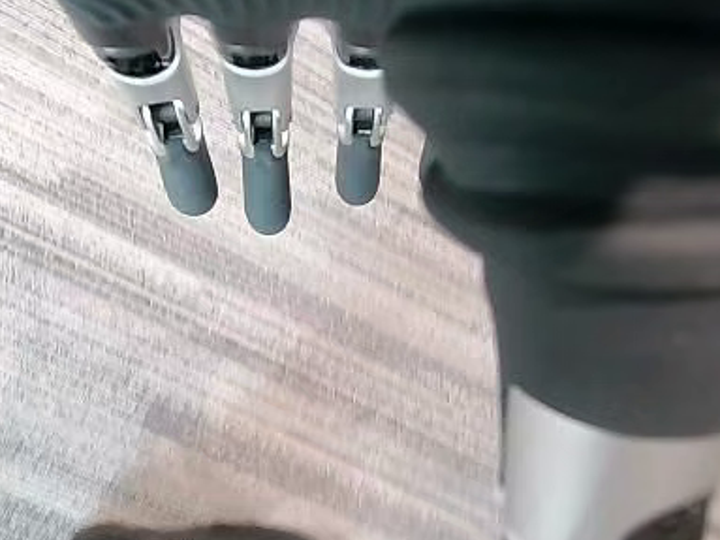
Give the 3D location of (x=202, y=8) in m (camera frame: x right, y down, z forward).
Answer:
(-0.023, -0.038, 0.082)

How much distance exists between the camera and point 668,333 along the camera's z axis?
0.055 m

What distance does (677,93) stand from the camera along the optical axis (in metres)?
0.048

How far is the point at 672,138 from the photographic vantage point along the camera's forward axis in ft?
0.163

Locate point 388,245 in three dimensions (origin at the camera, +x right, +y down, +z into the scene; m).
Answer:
(0.024, -0.021, 0.515)

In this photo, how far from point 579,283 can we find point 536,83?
0.018 meters

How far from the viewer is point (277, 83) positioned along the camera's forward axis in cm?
13.3

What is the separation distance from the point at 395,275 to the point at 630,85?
0.462 m

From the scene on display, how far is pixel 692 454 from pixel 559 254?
2.6 centimetres

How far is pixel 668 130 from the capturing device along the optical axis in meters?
0.050

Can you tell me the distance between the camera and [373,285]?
1.641 ft

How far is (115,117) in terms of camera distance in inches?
17.77

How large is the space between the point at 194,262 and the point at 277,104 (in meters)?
0.328

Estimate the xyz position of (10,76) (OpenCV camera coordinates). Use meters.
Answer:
(-0.275, -0.152, 0.428)

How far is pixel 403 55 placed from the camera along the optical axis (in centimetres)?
5.7

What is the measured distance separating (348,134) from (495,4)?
0.396ft

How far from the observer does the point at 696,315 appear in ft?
0.178

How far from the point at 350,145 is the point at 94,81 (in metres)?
0.370
